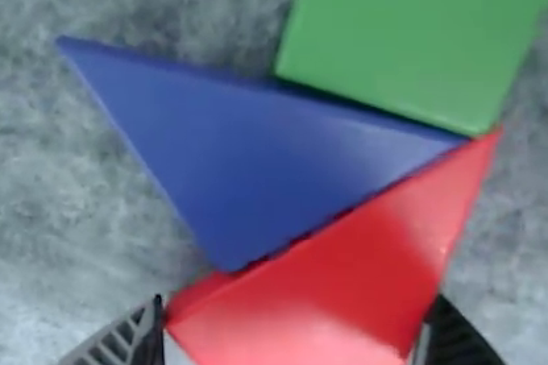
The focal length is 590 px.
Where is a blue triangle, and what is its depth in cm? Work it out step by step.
Location: (254, 168)
Endpoints: (212, 263), (265, 81)
Size in pixels = sqrt((265 - 212)**2 + (263 - 81)**2) = 190 px
Physical size ~ 3.4 cm
Depth = focal length * physical size / size in pixels = 590 * 3.4 / 190 = 10.6 cm
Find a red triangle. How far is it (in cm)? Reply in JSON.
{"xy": [333, 360], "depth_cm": 11.7}
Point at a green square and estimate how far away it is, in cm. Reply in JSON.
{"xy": [423, 15], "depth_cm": 9.0}
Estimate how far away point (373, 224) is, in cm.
10.4
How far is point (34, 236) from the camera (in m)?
0.118
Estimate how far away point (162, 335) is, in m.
0.118
